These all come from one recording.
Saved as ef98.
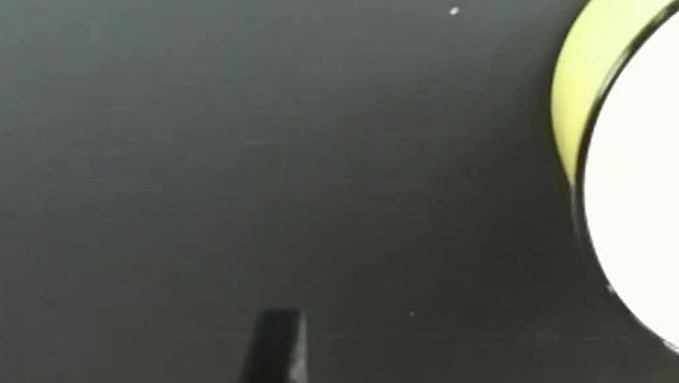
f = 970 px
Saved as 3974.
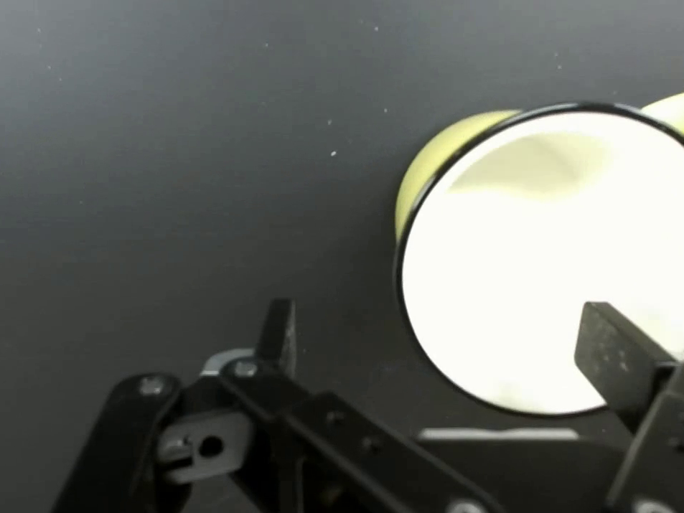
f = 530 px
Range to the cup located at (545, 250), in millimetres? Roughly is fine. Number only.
221
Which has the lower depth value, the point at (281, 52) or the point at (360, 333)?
point at (281, 52)
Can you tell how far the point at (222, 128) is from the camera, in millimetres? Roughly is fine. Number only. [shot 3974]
224
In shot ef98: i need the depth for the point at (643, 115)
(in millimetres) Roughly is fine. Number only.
193
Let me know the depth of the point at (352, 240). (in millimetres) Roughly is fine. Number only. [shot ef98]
301
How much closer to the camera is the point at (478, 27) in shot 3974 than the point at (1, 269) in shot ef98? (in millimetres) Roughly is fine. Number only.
101
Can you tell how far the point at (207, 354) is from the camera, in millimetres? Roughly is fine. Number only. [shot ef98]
317
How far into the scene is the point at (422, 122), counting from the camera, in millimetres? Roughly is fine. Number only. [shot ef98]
287
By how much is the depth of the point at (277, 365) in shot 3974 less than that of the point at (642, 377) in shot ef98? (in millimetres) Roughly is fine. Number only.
189
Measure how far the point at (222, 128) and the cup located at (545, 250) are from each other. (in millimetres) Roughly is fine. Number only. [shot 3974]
146
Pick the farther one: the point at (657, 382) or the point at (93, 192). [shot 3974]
point at (93, 192)
